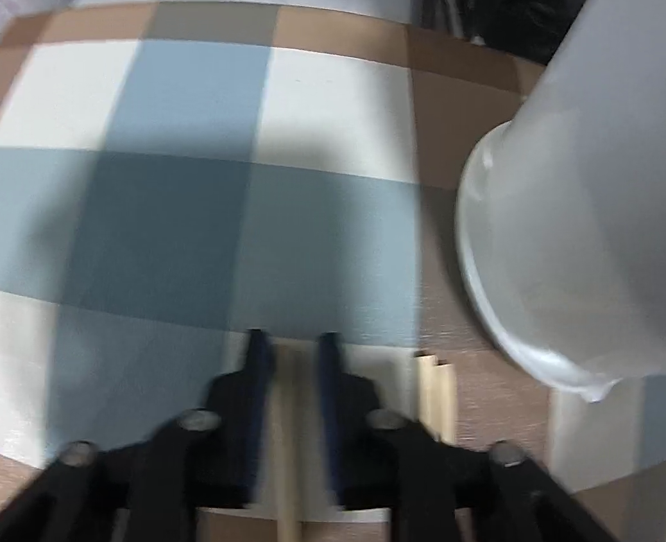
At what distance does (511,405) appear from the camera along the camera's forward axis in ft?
0.484

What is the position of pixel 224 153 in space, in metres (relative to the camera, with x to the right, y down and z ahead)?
(-0.044, -0.048, 0.153)

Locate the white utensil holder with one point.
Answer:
(631, 209)

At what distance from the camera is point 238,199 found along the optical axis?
15.0 cm

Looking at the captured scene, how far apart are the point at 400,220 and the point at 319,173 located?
38 millimetres

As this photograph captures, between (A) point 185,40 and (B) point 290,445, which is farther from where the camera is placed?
(A) point 185,40

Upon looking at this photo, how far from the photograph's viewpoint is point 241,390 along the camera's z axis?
0.089 m

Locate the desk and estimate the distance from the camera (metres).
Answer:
(176, 222), 0.143 metres

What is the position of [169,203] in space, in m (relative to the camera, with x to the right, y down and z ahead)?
(-0.064, -0.026, 0.145)

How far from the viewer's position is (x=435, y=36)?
190 mm

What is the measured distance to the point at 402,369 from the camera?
0.144 metres

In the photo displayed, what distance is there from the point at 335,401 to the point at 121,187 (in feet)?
0.394

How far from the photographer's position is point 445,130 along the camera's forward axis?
0.174 meters

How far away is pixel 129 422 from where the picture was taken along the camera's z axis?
123 mm

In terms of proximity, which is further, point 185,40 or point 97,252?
point 185,40

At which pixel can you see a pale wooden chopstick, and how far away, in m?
(289,453), 0.128 m

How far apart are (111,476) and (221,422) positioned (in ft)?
0.088

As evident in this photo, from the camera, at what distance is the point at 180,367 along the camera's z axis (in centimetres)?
13.2

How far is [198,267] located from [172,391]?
1.85 inches

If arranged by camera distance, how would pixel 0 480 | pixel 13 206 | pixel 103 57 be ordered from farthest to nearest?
pixel 103 57 → pixel 13 206 → pixel 0 480
